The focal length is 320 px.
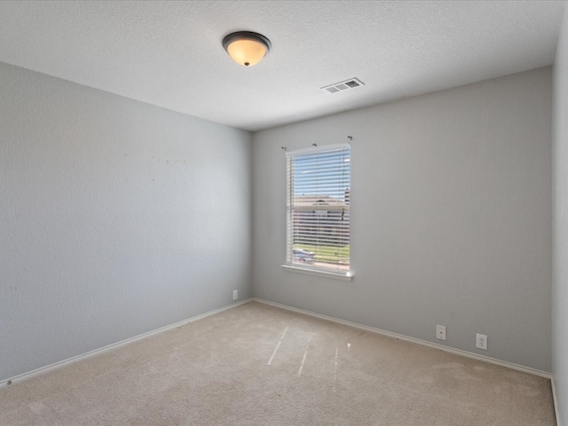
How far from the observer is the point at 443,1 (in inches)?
70.9

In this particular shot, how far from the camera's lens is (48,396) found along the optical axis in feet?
7.43

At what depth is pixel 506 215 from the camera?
2737 mm

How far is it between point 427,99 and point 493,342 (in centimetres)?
230

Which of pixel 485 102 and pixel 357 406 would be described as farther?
pixel 485 102

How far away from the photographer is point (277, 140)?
4.40 m

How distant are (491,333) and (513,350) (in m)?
0.18

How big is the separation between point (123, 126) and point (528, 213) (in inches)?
148

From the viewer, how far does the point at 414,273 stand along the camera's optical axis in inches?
127

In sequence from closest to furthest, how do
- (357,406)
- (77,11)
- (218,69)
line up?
1. (77,11)
2. (357,406)
3. (218,69)

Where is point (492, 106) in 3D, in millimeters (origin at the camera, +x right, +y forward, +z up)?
(1800, 2797, 924)

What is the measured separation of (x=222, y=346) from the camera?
3.10m

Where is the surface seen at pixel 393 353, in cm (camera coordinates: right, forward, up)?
(102, 298, -131)

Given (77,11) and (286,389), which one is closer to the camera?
(77,11)

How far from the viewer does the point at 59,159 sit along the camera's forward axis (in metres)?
2.74

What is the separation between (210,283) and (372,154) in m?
2.55

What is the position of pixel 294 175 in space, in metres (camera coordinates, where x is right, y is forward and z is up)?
(0.14, 4.28, 0.51)

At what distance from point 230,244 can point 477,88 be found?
10.7 ft

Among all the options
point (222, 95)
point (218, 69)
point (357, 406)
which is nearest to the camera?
point (357, 406)

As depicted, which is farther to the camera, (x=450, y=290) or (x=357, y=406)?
(x=450, y=290)

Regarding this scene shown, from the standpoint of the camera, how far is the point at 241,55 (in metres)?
2.14

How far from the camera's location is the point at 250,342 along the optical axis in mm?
3204

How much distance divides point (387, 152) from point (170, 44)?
2.32 metres
